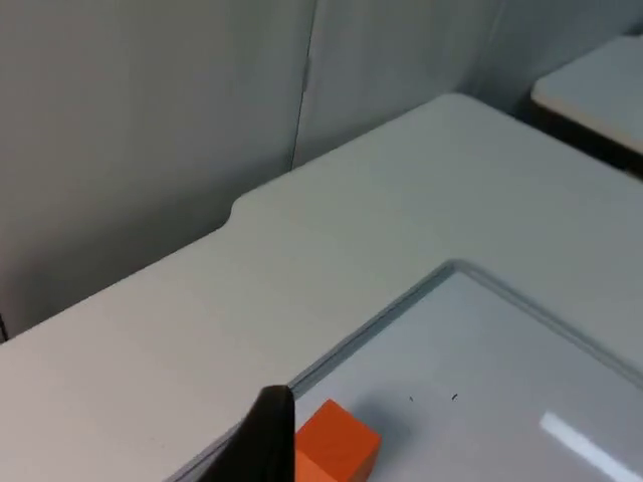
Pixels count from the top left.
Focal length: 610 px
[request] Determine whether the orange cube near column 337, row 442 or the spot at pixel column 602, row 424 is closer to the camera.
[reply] The orange cube near column 337, row 442
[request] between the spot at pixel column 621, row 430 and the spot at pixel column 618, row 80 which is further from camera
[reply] The spot at pixel column 618, row 80
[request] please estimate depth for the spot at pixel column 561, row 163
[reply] Roughly 34.4 inches
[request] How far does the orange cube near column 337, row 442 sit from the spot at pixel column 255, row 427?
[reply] Roughly 14.0 inches
